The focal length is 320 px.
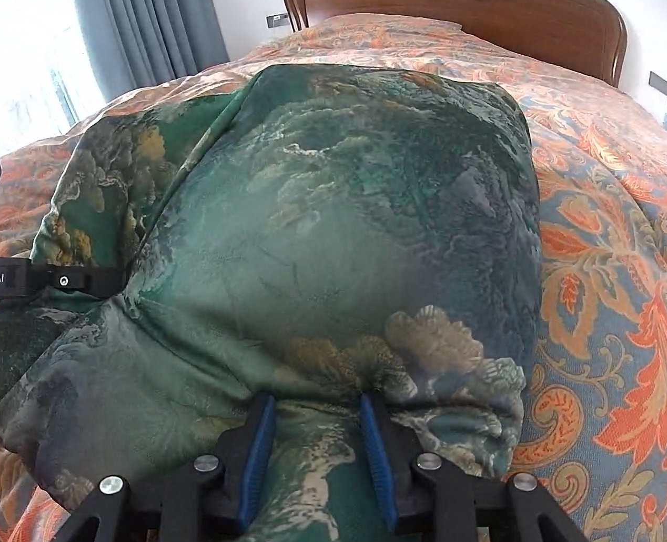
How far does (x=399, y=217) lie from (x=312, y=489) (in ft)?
0.266

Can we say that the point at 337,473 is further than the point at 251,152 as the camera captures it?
No

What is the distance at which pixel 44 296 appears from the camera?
0.115 metres

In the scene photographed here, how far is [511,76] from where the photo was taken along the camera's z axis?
0.632 metres

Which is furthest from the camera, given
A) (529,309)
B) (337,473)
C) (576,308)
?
(576,308)

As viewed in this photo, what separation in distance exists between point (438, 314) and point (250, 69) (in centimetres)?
99.9

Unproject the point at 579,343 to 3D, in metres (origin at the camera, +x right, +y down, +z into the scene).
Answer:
(0.123, 0.030, 0.124)

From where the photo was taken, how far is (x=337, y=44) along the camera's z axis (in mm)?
1033

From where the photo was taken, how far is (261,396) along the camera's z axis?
0.298ft

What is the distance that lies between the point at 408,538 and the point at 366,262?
0.247 ft

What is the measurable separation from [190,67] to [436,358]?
2.485 metres

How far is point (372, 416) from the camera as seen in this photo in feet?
0.268

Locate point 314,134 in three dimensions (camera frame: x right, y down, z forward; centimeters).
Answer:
(-0.7, -5.4, 12.1)

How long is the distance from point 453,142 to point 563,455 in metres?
0.132

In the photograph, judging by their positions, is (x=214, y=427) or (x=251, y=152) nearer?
(x=214, y=427)

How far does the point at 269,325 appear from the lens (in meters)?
0.095

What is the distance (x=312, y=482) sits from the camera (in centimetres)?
6.9

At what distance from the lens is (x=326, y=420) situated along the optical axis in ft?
0.295

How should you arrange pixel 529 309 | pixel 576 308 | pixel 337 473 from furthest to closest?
pixel 576 308
pixel 529 309
pixel 337 473

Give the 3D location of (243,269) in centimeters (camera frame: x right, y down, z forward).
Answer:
(-3.0, -0.1, 10.6)

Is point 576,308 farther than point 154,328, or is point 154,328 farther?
point 576,308

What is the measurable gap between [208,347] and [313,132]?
3.50 inches

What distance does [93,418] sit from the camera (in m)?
0.083
